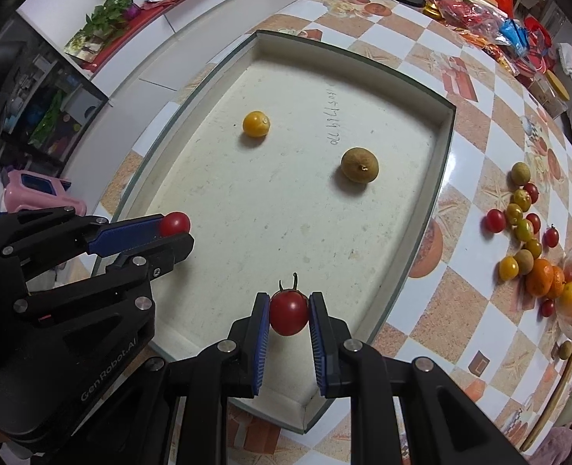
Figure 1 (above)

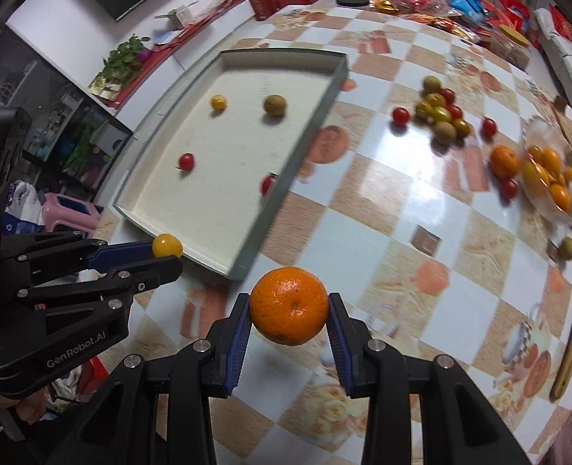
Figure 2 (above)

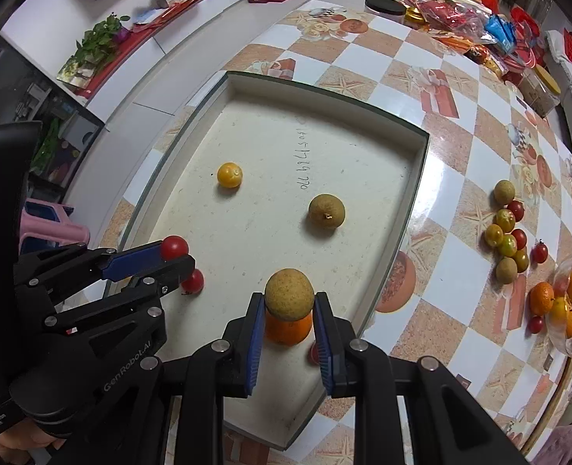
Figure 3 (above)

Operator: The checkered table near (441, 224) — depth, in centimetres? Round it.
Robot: 19
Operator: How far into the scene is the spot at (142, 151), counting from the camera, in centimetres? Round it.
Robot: 98
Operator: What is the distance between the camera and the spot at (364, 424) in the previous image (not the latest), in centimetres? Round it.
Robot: 15
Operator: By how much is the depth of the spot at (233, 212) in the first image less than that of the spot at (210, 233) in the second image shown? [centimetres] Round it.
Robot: 6
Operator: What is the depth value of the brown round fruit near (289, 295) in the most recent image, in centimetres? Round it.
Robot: 11
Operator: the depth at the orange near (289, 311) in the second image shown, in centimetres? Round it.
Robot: 10
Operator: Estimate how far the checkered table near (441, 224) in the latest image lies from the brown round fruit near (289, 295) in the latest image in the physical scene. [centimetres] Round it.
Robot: 17
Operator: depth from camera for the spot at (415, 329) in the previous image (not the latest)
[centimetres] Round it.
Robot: 17
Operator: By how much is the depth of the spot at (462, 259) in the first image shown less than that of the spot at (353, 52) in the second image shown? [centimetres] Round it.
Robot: 12
